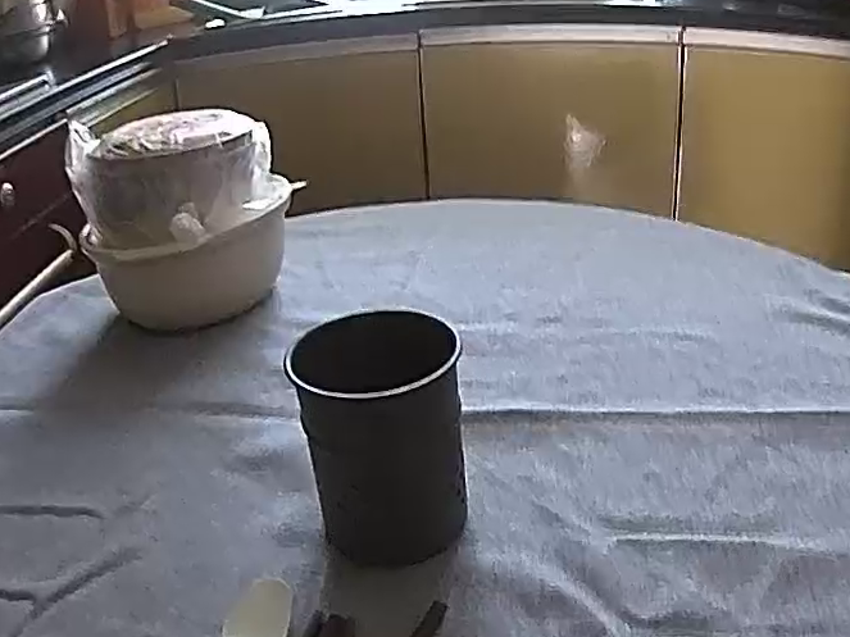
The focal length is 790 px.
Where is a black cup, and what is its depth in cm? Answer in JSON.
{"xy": [380, 401], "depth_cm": 32.5}
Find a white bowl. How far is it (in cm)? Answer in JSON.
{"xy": [194, 286], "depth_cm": 55.8}
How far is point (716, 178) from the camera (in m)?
1.288
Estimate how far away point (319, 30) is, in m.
1.125
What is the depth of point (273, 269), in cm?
61.9
